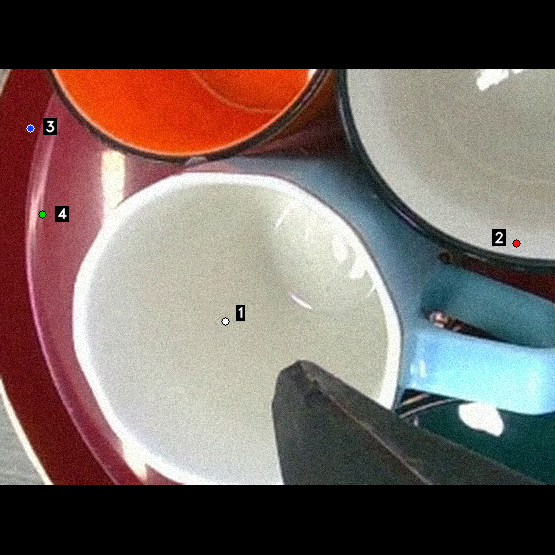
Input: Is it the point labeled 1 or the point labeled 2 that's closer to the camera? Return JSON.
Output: {"value": "point labeled 2"}
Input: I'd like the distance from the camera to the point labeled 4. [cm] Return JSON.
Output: {"value_cm": 34.2}
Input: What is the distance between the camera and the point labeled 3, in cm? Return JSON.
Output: {"value_cm": 32.8}
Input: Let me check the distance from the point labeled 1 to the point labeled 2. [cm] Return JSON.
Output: {"value_cm": 8.3}
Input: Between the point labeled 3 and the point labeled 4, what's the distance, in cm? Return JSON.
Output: {"value_cm": 3.7}
